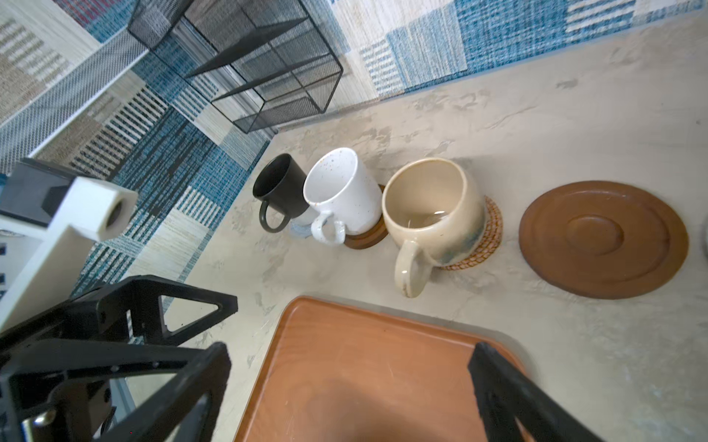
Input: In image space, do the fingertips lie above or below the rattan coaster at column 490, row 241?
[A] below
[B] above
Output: [A]
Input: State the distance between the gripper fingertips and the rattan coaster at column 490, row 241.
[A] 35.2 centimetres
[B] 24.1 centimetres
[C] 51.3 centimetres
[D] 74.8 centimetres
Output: [B]
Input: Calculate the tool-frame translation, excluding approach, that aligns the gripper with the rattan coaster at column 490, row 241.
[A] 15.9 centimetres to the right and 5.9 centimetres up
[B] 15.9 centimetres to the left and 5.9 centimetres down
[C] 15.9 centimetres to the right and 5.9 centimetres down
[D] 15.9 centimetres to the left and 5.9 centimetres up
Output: [C]
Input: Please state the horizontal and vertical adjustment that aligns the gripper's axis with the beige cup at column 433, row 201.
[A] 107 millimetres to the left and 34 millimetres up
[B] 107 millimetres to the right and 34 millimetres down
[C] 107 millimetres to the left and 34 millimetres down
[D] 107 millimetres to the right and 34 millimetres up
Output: [B]
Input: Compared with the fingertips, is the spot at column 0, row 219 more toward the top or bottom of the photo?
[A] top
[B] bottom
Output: [A]
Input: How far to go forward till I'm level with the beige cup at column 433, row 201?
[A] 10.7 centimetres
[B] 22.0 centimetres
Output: [B]
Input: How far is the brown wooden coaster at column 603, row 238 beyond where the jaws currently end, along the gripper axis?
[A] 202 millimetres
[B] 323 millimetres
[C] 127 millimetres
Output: [C]
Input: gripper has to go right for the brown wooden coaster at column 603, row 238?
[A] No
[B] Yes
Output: [B]
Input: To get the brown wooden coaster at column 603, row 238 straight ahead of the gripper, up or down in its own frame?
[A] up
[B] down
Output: [B]
